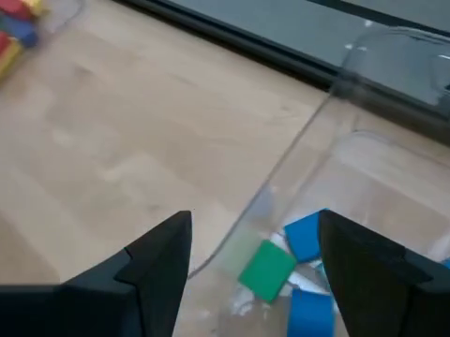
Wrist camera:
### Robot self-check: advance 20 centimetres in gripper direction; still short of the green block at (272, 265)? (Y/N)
N

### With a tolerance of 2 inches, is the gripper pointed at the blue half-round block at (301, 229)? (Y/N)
N

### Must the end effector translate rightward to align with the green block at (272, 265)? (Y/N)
Y

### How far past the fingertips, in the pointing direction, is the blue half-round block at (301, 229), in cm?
11 centimetres

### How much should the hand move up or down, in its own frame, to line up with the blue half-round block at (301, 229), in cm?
down: 7 centimetres

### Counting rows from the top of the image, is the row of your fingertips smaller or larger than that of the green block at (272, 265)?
smaller

